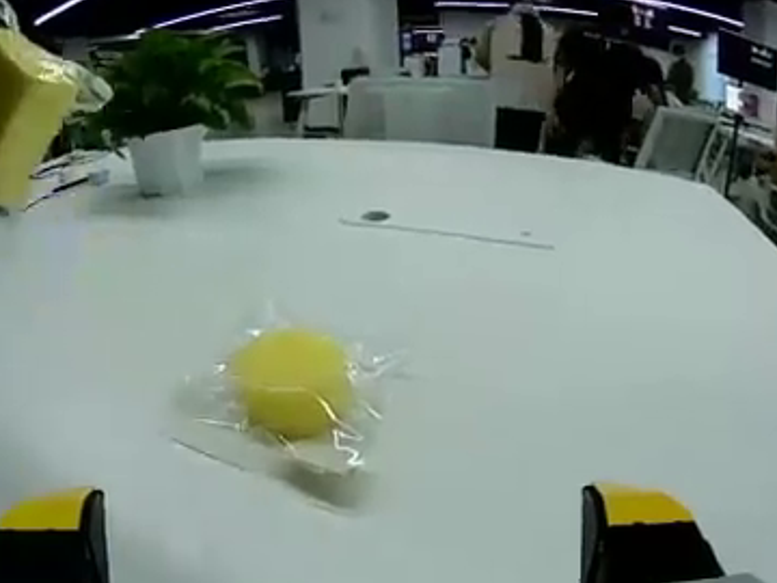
If the camera's far clipping plane were pulled steadily inward, which of the potted plant or the round yellow silicone block @ (288,372) would get clipped first?
Answer: The potted plant
If the image is turned a quarter turn clockwise, does the round yellow silicone block @ (288,372) end up higher or lower than the pale yellow silicone block @ (9,96)?
Answer: Lower
If a depth map placed the potted plant at the distance where the round yellow silicone block @ (288,372) really is, would the mapped distance for the potted plant be too low or too high?
Answer: Too low
If this shot were displayed unmirrored, unlike a selfie preview, is the pale yellow silicone block @ (9,96) on the left or right of the round yellow silicone block @ (288,372)?
Answer: Left
If someone viewed this photo upside down, would the round yellow silicone block @ (288,372) look lower than the potted plant to them?
Answer: No
